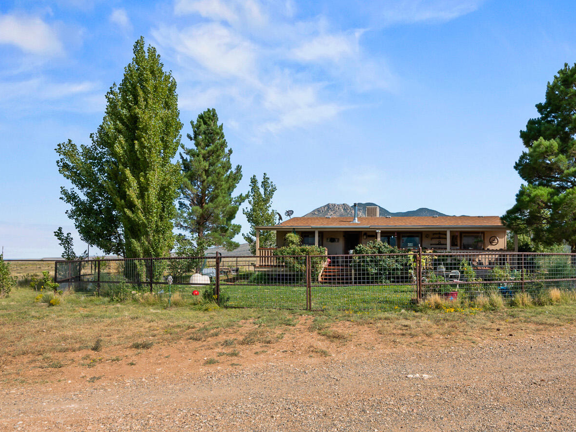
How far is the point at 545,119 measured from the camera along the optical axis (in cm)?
2032

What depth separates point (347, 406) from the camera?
5046mm

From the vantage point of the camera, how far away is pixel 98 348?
8676mm

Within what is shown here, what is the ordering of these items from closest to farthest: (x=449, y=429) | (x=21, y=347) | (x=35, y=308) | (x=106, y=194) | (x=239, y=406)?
(x=449, y=429) → (x=239, y=406) → (x=21, y=347) → (x=35, y=308) → (x=106, y=194)

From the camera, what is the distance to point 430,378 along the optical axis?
6000mm

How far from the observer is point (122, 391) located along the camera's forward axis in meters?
6.26

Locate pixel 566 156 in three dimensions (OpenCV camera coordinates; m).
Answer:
(12.18, -2.62, 18.70)

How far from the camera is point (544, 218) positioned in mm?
18325

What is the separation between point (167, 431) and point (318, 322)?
6112 millimetres

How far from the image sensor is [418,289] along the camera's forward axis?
40.2ft

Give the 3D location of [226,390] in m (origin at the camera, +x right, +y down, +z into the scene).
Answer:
(-0.78, 2.31, 5.99)

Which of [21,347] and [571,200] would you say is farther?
[571,200]

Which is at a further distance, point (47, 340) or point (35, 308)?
point (35, 308)

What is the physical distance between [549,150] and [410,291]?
32.7ft

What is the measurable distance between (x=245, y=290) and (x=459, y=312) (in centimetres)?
807

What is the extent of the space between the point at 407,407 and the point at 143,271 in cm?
1339

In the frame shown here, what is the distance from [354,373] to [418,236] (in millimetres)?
23825

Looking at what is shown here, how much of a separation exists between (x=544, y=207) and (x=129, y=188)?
17.0 metres

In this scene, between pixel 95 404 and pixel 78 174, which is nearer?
pixel 95 404

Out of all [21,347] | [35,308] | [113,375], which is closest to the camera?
[113,375]

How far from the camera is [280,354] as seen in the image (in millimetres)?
7938

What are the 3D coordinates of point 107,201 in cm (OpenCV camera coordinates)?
(-800, -53, 2252)

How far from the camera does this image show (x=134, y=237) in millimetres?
19534
